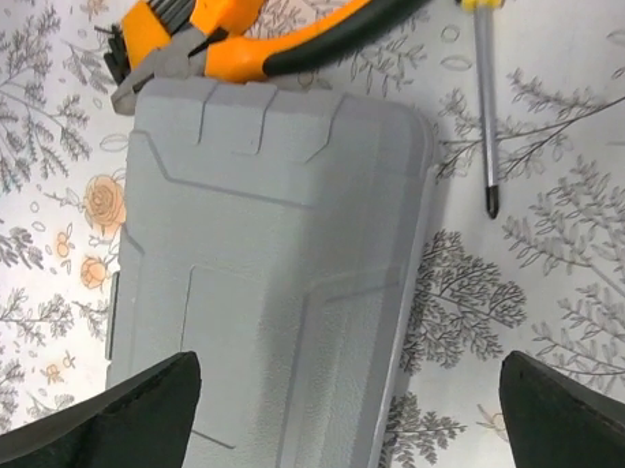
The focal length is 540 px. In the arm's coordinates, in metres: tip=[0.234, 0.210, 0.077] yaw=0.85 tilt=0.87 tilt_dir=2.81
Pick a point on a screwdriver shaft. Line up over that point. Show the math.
Screwdriver shaft: pixel (483, 15)
Going straight down, the gripper lands at: (393, 344)
Error right in the picture ≈ 0.024 m
Error up in the picture ≈ 0.115 m
Picture right, in the arm's axes = (cos(yaw), sin(yaw)) = (cos(0.85), sin(0.85)) = (0.660, 0.751)
Picture up, in the arm's axes = (-sin(yaw), cos(yaw)) = (-0.751, 0.660)
Move = error right × picture right + error up × picture up = 0.024 × (0.660, 0.751) + 0.115 × (-0.751, 0.660) = (-0.071, 0.094) m
Goal = tip + move = (0.234, 0.210) + (-0.071, 0.094) = (0.163, 0.304) m
Length of the move = √((-0.071)² + 0.094²) = 0.118 m
Lined up before moving (within 0.02 m)? 0.118 ≥ 0.02, so no
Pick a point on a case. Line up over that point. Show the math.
Case: pixel (273, 236)
Going straight down, the gripper lands at: (393, 344)
Error right in the picture ≈ -0.038 m
Error up in the picture ≈ 0.037 m
Picture right, in the arm's axes = (cos(yaw), sin(yaw)) = (cos(0.85), sin(0.85)) = (0.660, 0.751)
Picture up, in the arm's axes = (-sin(yaw), cos(yaw)) = (-0.751, 0.660)
Move = error right × picture right + error up × picture up = -0.038 × (0.660, 0.751) + 0.037 × (-0.751, 0.660) = (-0.053, -0.004) m
Goal = tip + move = (0.234, 0.210) + (-0.053, -0.004) = (0.181, 0.206) m
Length of the move = √((-0.053)² + (-0.004)²) = 0.053 m
Lined up before moving (within 0.02 m)? 0.053 ≥ 0.02, so no
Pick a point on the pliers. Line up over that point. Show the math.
Pliers: pixel (183, 33)
Going straight down, the gripper lands at: (393, 344)
Error right in the picture ≈ -0.102 m
Error up in the picture ≈ 0.126 m
Picture right, in the arm's axes = (cos(yaw), sin(yaw)) = (cos(0.85), sin(0.85)) = (0.660, 0.751)
Picture up, in the arm's axes = (-sin(yaw), cos(yaw)) = (-0.751, 0.660)
Move = error right × picture right + error up × picture up = -0.102 × (0.660, 0.751) + 0.126 × (-0.751, 0.660) = (-0.162, 0.007) m
Goal = tip + move = (0.234, 0.210) + (-0.162, 0.007) = (0.072, 0.217) m
Length of the move = √((-0.162)² + 0.007²) = 0.162 m
Lined up before moving (within 0.02 m)? 0.162 ≥ 0.02, so no
